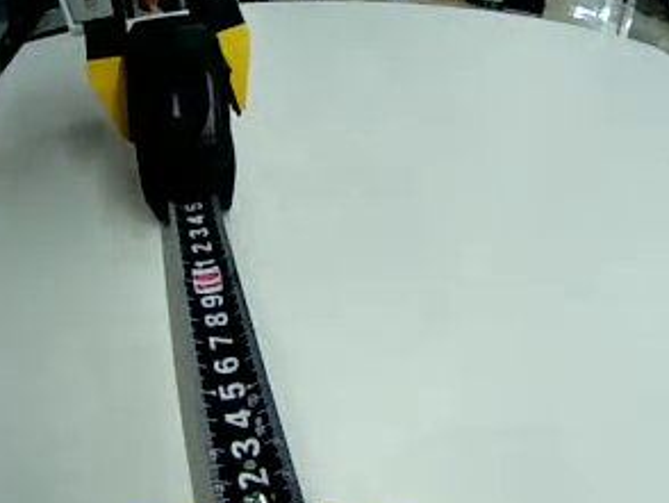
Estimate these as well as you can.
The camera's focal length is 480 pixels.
As for the surface at column 94, row 447 and the surface at column 306, row 44, the farther away is the surface at column 306, row 44.
Of the surface at column 642, row 190 and the surface at column 415, row 458, the camera is closer to the surface at column 415, row 458.
Relative to the camera, the surface at column 633, row 390 sits at a depth of one hundred seventy-one millimetres.
